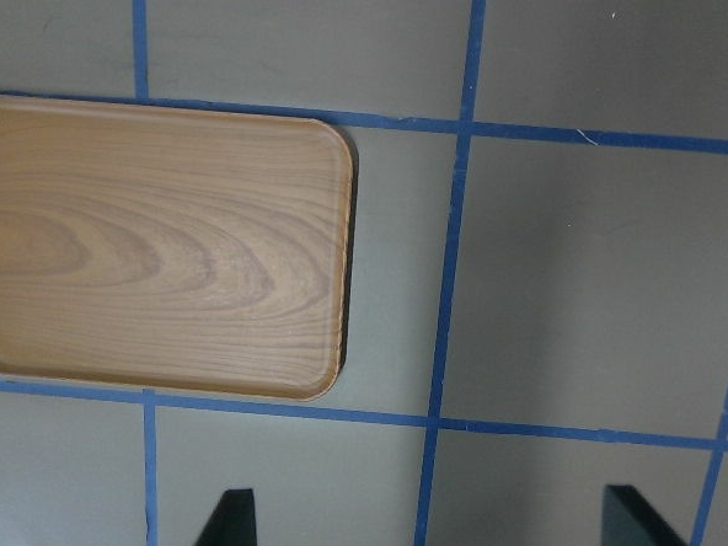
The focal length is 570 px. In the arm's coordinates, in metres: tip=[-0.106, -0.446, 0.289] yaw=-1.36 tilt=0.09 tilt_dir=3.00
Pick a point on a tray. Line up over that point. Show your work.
Tray: at (165, 245)
Where the gripper would land: (409, 294)
Gap right in the image ~ -0.193 m
Gap up in the image ~ 0.044 m
Image right, in the arm's axes = (cos(yaw), sin(yaw)) = (cos(-1.36), sin(-1.36)) = (0.209, -0.978)
Image up, in the arm's axes = (-sin(yaw), cos(yaw)) = (0.978, 0.209)
Move = gap right * image right + gap up * image up = -0.193 * (0.209, -0.978) + 0.044 * (0.978, 0.209) = (0.003, 0.198) m
Target = tip + move = (-0.106, -0.446) + (0.003, 0.198) = (-0.103, -0.248) m
Length of the move = sqrt(0.003**2 + 0.198**2) = 0.198 m
Lined up already (within 0.02 m)? 0.198 >= 0.02, so no
